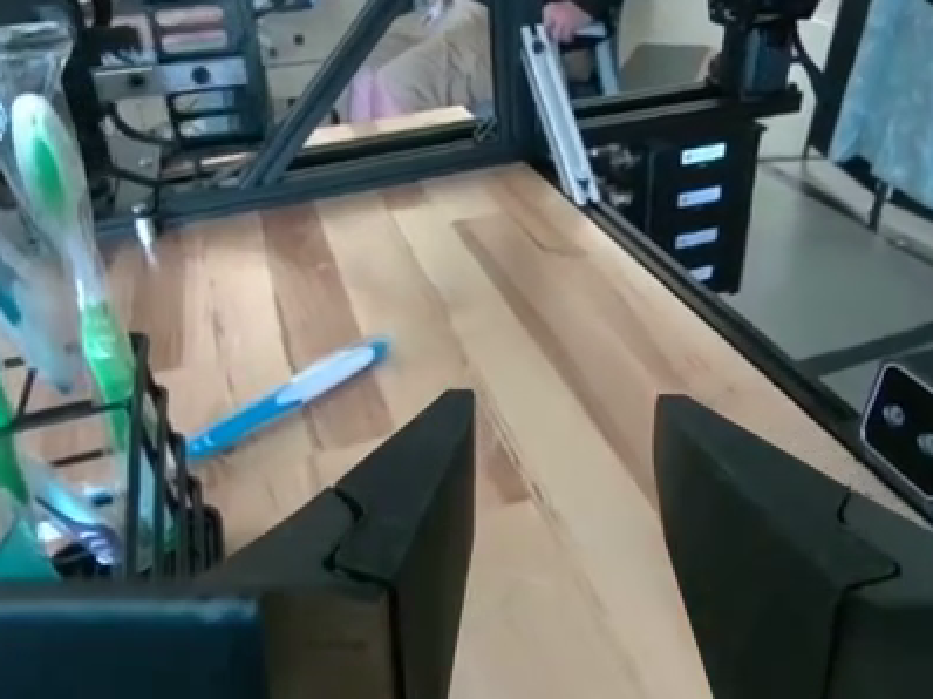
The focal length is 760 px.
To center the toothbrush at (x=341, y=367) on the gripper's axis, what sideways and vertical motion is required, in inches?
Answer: left 3.6, then down 4.4
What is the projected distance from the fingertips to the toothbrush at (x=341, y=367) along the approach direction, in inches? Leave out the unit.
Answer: 10.6
